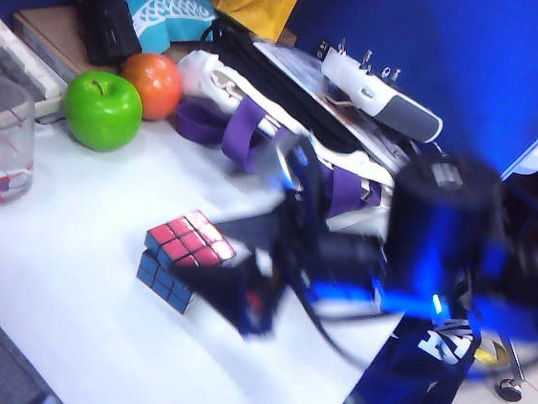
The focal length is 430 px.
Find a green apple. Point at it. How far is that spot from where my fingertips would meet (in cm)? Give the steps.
Where the fingertips would meet: at (197, 399), depth ~ 9.5 cm
Green apple: at (103, 108), depth ~ 44.0 cm
Forward = object depth - fingertip depth = 44.0 - 9.5 = 34.5 cm
Right of the fingertips ~ -12.9 cm
Down from the fingertips ~ -15.6 cm
Total distance = sqrt(forward**2 + right**2 + down**2) = sqrt(34.5**2 + (-12.9)**2 + (-15.6)**2) = 40.0 cm
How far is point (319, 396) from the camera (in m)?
0.38
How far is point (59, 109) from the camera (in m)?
0.48
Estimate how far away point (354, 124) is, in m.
0.60
